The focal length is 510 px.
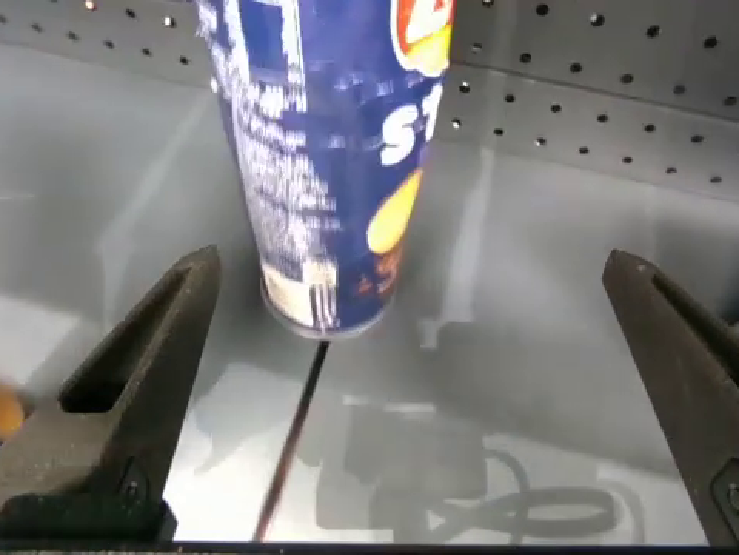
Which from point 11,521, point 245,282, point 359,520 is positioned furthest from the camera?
point 245,282

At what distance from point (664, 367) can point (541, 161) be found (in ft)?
0.72

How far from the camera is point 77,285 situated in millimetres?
273

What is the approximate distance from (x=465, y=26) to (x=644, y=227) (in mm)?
143

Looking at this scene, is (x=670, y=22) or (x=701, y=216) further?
(x=701, y=216)

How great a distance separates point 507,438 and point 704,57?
19.0 cm

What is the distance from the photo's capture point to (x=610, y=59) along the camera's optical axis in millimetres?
231

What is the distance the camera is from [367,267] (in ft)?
0.61

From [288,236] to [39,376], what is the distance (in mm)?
168

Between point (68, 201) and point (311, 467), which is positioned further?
point (68, 201)

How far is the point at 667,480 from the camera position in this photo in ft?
0.68

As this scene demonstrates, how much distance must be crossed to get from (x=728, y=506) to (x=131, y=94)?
1.186 ft

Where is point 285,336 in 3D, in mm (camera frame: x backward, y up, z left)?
(-246, -29, 41)

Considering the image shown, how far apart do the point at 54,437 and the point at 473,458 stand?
17.5cm

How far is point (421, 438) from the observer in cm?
21.8

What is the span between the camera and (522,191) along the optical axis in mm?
281

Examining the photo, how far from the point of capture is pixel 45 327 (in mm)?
262

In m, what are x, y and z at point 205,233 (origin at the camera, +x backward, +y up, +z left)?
(-0.285, 0.025, 0.092)

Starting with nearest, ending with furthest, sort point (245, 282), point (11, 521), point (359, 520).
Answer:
point (11, 521) < point (359, 520) < point (245, 282)

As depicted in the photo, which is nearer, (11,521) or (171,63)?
(11,521)

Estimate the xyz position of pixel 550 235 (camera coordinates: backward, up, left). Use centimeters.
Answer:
(-26.8, 2.3, -9.8)

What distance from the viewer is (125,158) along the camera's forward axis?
0.31 meters

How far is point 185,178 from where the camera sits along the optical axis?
30.1cm
